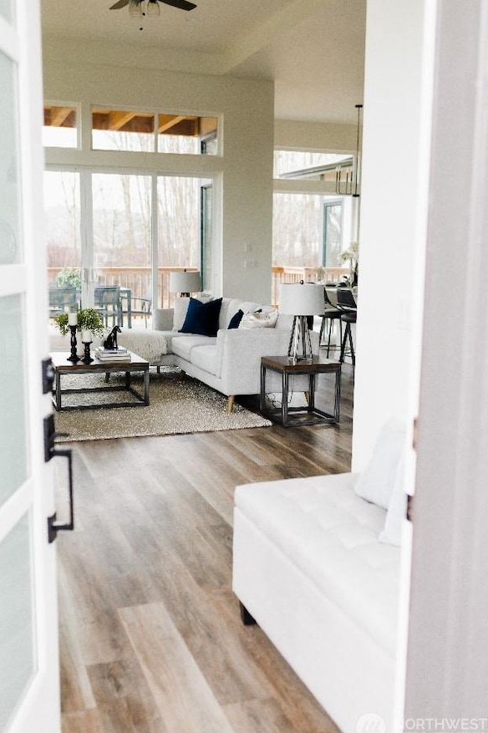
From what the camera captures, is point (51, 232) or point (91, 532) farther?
point (51, 232)

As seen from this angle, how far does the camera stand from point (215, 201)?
30.7 ft

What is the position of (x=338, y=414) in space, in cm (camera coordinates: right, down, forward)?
(76, 38, 593)

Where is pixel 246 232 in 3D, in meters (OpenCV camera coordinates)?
(0.04, -1.72, 9.41)

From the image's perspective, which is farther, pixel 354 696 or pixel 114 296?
pixel 114 296

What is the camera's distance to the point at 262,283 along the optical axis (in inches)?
378

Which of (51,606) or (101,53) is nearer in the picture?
(51,606)

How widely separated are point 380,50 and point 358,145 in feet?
30.2

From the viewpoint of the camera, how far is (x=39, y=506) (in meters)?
1.73

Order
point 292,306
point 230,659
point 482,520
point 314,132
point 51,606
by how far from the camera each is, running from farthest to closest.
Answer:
point 314,132
point 292,306
point 230,659
point 51,606
point 482,520

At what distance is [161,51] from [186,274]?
2.68m

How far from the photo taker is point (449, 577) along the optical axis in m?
1.05

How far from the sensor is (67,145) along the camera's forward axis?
8.59m

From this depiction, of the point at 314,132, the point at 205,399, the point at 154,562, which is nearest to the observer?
the point at 154,562

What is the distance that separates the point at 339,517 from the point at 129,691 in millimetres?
858

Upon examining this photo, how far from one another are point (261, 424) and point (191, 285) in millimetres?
3011

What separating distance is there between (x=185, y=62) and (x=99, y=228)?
224 cm

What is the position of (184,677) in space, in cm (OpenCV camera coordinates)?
(-19, 100, 235)

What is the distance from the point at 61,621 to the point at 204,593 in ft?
1.86

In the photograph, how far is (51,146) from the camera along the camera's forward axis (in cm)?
849

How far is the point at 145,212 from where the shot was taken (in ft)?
29.8

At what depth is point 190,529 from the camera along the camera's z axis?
3.62 m

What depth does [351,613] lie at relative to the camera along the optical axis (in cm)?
195
